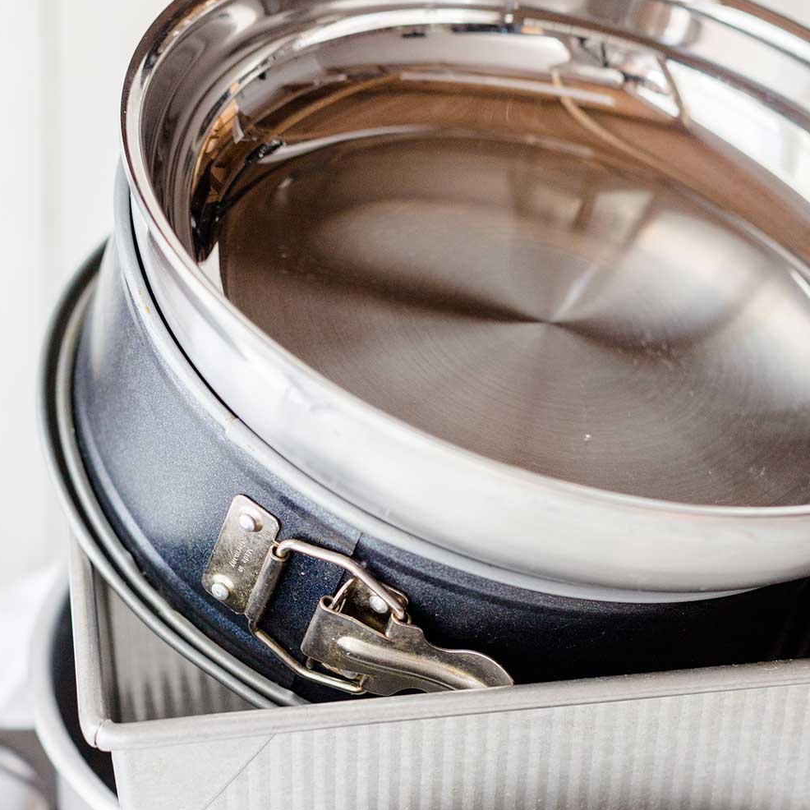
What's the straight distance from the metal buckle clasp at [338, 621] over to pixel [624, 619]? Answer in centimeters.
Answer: The distance is about 7.3 centimeters.
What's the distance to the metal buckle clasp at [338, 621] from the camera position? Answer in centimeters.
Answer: It's roughly 51.3 centimeters from the lens.
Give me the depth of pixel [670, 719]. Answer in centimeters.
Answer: 52.2 centimeters from the camera.
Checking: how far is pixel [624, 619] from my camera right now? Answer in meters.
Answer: About 0.524 meters.
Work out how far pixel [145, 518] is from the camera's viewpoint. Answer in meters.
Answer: I'd say 0.545 meters.
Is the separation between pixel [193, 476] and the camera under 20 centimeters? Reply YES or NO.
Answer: NO.
